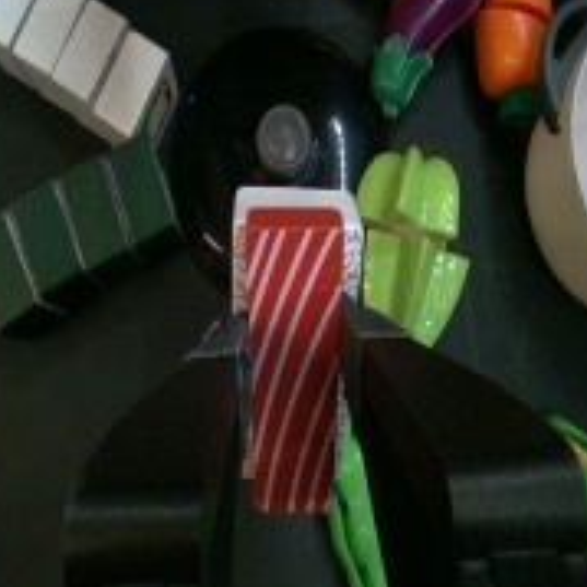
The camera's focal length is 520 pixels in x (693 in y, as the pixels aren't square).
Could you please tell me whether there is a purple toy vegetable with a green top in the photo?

Yes, there is a purple toy vegetable with a green top near the top of the photo.

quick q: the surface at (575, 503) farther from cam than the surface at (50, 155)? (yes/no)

No.

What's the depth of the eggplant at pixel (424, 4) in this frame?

The eggplant at pixel (424, 4) appears at a camera distance of 25.2 centimeters.

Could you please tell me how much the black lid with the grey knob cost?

Sorry, I can't tell its price from a photo.

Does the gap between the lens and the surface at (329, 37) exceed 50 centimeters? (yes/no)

No.

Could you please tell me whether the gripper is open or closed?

The gripper is closed around a red and white striped object.

